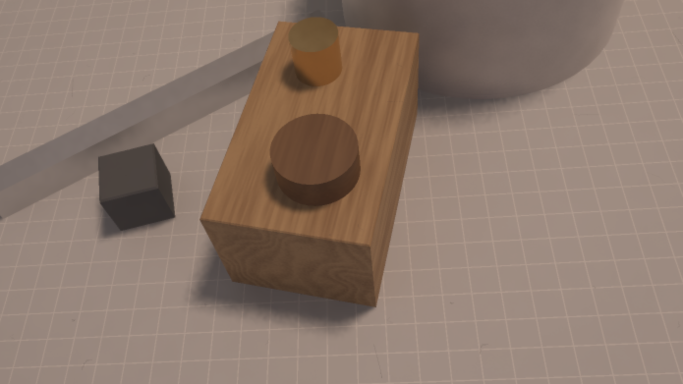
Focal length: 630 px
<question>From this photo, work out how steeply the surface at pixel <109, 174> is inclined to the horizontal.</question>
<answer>0 deg</answer>
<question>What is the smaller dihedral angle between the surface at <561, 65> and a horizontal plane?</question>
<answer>90 deg</answer>
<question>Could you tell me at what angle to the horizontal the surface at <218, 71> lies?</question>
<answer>0 deg</answer>
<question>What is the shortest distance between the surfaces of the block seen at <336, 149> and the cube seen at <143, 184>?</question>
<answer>1.4 in</answer>
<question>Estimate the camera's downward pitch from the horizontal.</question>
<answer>56 deg</answer>
